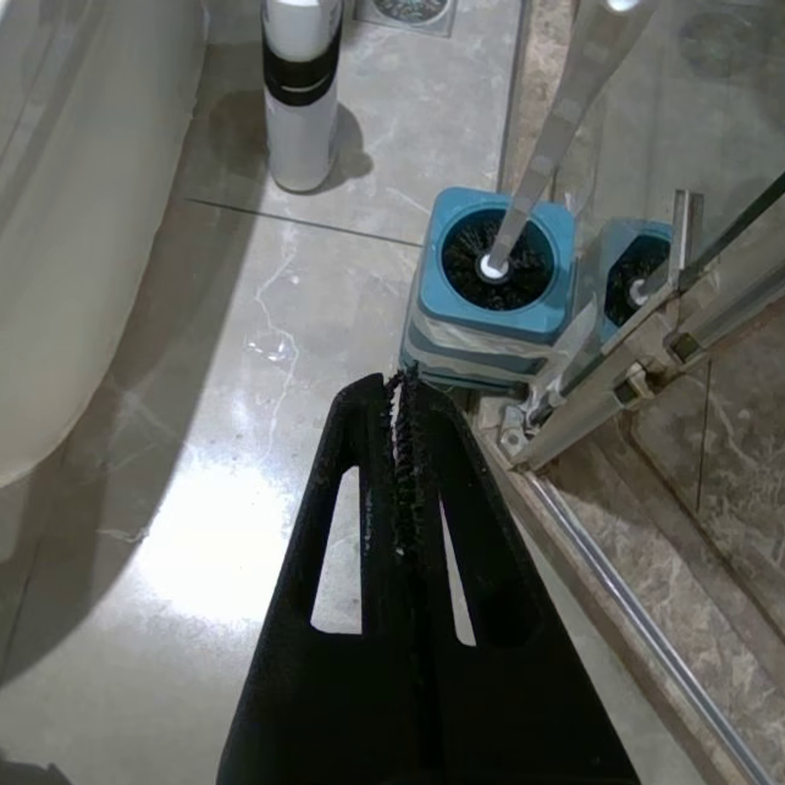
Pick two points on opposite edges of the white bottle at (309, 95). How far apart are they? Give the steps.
Actual span ~ 5.6 cm
Edge pixels: (265, 95), (336, 95)
Apparent span = 336 - 265 = 71 px
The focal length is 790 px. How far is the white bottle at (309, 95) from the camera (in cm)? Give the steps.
Distance = focal length * actual span / apparent span = 790 * 5.6 / 71 = 62.3 cm
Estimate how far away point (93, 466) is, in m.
0.68
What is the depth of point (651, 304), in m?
0.39
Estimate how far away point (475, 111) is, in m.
0.78
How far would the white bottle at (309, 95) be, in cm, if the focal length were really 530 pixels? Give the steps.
Distance = focal length * actual span / apparent span = 530 * 5.6 / 71 = 41.8 cm
